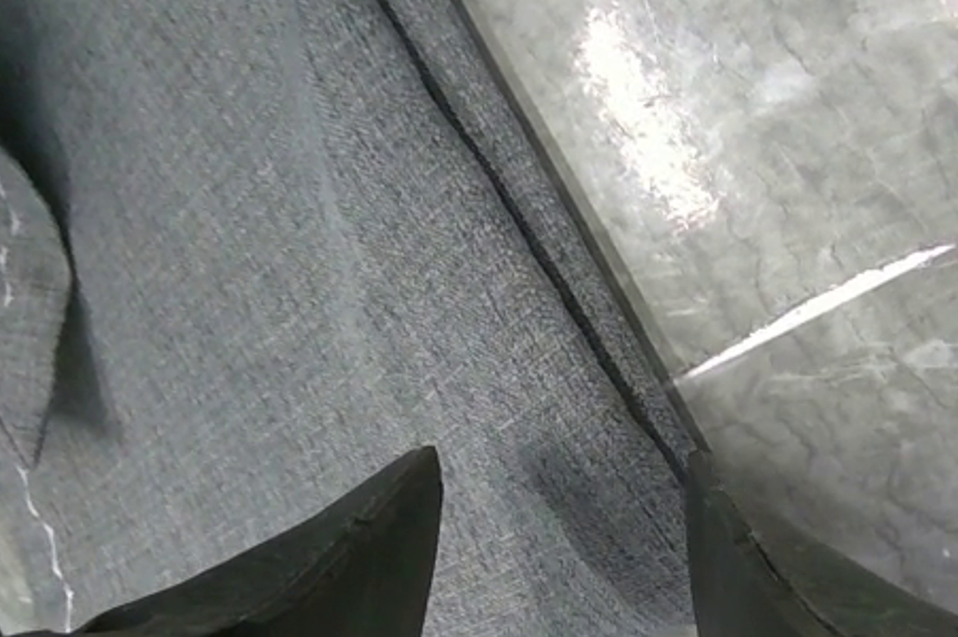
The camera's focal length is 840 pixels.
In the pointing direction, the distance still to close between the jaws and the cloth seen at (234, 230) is 8.4 cm.
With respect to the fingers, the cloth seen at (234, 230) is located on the left.
